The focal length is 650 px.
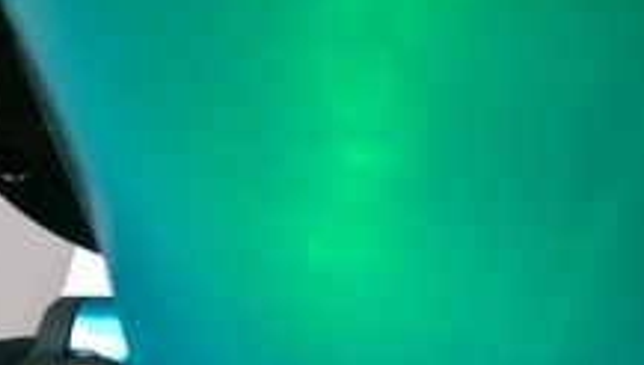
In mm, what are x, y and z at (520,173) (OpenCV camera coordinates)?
(13, -1, 43)

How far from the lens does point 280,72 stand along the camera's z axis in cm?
4.2

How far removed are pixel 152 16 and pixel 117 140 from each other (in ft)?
0.039

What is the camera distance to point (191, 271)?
54 millimetres

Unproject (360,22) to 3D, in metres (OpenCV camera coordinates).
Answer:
(0.002, -0.010, 0.040)

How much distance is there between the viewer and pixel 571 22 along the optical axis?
0.039 m

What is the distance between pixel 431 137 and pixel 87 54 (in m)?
0.025

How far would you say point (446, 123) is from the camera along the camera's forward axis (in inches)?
1.67

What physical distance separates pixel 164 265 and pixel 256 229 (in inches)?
0.45

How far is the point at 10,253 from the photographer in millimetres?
1223

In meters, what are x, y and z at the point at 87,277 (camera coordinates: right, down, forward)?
(-0.106, 0.043, 0.288)

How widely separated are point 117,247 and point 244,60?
25mm

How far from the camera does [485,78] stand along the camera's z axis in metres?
0.041

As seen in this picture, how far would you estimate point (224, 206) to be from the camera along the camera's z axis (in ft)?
0.160

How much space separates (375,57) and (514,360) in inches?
1.05

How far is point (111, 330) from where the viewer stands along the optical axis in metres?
0.092

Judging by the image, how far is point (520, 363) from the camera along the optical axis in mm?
50

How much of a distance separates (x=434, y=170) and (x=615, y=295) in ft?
0.056
